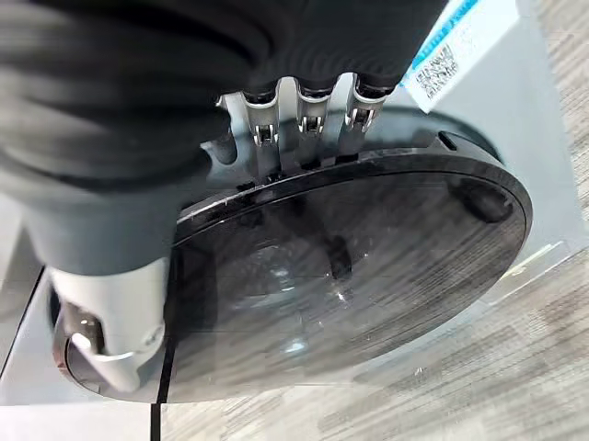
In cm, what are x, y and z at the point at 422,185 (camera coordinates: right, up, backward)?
(8.0, 2.7, -16.3)

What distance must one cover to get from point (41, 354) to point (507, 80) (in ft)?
1.35

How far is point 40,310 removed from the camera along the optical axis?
0.22 meters

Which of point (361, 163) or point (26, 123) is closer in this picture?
point (26, 123)

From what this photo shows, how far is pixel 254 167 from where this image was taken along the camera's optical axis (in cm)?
15.7

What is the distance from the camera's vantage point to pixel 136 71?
0.139ft

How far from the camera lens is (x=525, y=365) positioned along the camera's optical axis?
18.79 inches

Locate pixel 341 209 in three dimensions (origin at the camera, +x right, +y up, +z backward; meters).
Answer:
(0.035, 0.014, -0.164)

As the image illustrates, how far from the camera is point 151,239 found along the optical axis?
0.07 metres

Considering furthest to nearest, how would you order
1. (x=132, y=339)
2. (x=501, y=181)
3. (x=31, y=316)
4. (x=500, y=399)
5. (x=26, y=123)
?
(x=500, y=399) > (x=31, y=316) > (x=501, y=181) > (x=132, y=339) > (x=26, y=123)

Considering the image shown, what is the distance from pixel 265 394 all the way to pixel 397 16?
3.212ft

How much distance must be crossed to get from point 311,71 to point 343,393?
776 mm

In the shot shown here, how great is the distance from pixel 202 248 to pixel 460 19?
16.8cm

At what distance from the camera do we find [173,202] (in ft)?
0.20

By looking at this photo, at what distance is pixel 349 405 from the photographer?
0.68 metres

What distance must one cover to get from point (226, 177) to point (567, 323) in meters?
0.59

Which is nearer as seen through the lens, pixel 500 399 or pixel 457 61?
pixel 457 61

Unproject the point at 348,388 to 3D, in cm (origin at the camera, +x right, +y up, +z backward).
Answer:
(16.5, -37.2, -69.9)

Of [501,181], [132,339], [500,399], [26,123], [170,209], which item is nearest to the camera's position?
[26,123]

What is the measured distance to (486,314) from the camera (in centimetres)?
46.3

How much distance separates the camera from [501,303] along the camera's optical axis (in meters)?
0.45

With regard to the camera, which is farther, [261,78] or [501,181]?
[501,181]

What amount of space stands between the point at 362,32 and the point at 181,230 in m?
0.12
